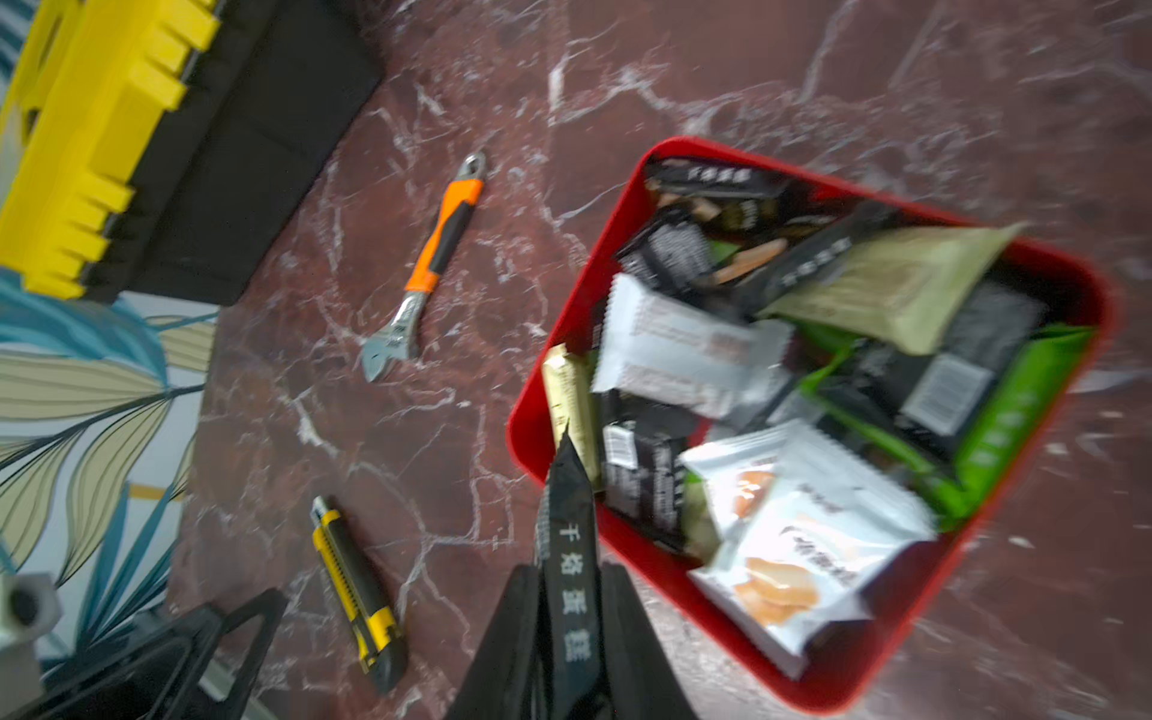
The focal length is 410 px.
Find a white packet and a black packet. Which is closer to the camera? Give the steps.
White packet: pixel (693, 361), depth ≈ 20.3 cm
Black packet: pixel (921, 396), depth ≈ 15.0 cm
Depths: 15.0 < 20.3
Closer to the camera: black packet
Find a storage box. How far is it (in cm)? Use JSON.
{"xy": [846, 661], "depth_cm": 16.5}
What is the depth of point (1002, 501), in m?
0.18
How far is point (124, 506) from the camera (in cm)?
50.7
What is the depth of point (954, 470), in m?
0.14
